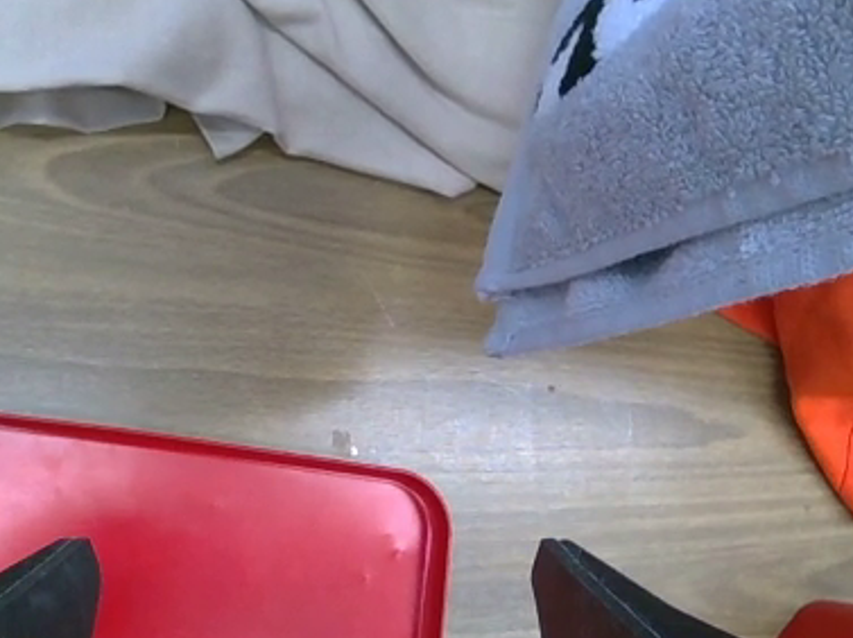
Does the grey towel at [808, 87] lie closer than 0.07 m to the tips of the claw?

No

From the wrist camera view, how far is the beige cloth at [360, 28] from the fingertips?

0.229 m

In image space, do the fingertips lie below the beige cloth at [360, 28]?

Yes

